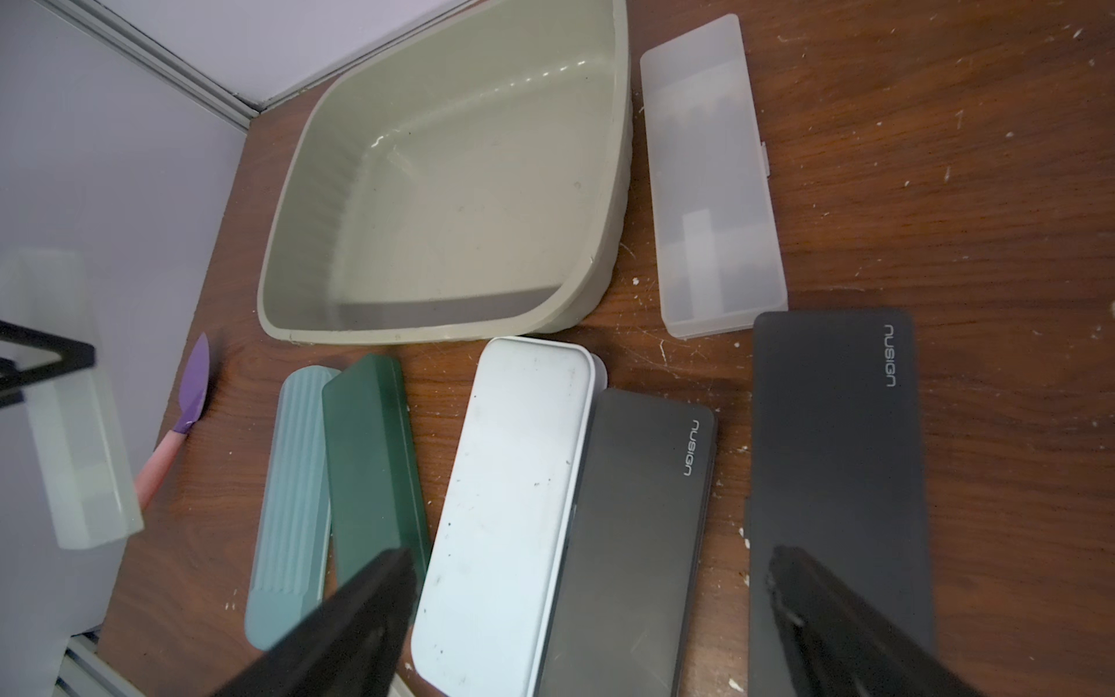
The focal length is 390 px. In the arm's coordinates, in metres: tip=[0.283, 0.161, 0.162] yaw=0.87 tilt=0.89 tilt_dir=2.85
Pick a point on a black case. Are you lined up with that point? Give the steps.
Black case: at (636, 526)
Spot straight below the gripper: (676, 533)
Error right in the image: about -0.020 m
Error up in the image: about 0.002 m
Image right, in the arm's axes = (cos(yaw), sin(yaw)) = (cos(0.87), sin(0.87)) = (0.645, 0.764)
Image up, in the arm's axes = (-sin(yaw), cos(yaw)) = (-0.764, 0.645)
Move = error right * image right + error up * image up = -0.020 * (0.645, 0.764) + 0.002 * (-0.764, 0.645) = (-0.014, -0.014) m
New position = tip + move = (0.283, 0.161) + (-0.014, -0.014) = (0.269, 0.147) m
Distance to move = sqrt((-0.014)^2 + (-0.014)^2) = 0.01980 m
Lined up (within 0.02 m)? 0.01980 < 0.02, so yes
